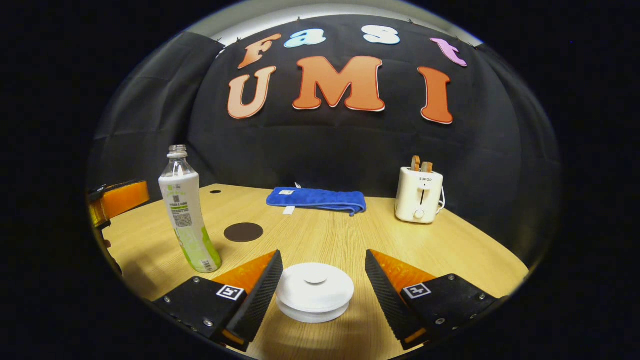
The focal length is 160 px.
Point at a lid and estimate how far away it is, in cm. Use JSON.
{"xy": [314, 290], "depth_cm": 12.4}
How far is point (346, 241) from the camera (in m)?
0.344
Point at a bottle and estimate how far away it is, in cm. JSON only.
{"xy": [198, 253], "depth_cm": 16.3}
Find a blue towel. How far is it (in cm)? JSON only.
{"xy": [287, 196], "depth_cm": 58.6}
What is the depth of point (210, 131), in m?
0.682
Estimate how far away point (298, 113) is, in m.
0.622
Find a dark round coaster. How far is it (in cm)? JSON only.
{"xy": [245, 231], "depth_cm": 34.1}
